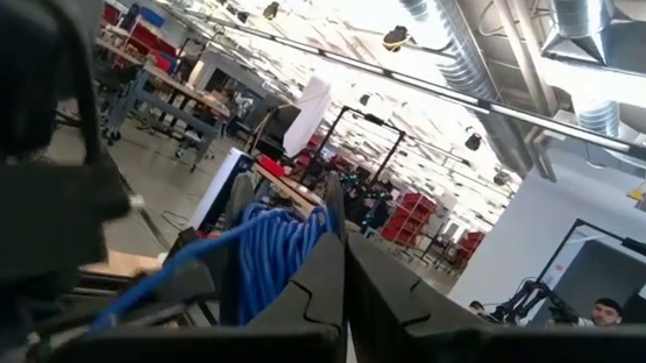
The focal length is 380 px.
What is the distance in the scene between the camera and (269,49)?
508.5 centimetres

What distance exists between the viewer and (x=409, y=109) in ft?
16.742

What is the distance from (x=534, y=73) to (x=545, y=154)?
1459 mm

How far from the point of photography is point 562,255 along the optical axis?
10.028 feet

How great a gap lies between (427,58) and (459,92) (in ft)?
1.764

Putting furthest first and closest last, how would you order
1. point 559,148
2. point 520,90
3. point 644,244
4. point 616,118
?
point 559,148
point 520,90
point 616,118
point 644,244

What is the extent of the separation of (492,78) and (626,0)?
173.1cm

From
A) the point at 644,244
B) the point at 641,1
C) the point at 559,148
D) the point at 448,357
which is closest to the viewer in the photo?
the point at 448,357

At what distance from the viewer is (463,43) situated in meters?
3.611

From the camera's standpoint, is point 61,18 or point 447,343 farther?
point 61,18

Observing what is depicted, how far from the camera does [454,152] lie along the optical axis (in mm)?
5018

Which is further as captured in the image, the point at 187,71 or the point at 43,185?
the point at 187,71

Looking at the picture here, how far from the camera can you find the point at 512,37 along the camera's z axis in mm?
3240

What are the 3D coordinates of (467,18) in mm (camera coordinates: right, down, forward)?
(1331, -1516, 3546)

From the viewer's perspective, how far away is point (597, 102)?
2934 mm

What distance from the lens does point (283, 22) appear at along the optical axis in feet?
16.539

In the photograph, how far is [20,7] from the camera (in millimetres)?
115

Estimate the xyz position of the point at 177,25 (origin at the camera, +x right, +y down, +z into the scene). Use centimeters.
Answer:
(-191.0, -205.1, 481.5)

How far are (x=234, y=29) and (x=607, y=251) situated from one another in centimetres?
472.9

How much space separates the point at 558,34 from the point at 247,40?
12.412 ft

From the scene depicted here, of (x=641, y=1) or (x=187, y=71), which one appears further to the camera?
(x=187, y=71)

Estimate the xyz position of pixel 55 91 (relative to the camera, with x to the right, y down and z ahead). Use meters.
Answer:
(-0.101, -0.034, 0.136)

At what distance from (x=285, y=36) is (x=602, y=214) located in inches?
169.95
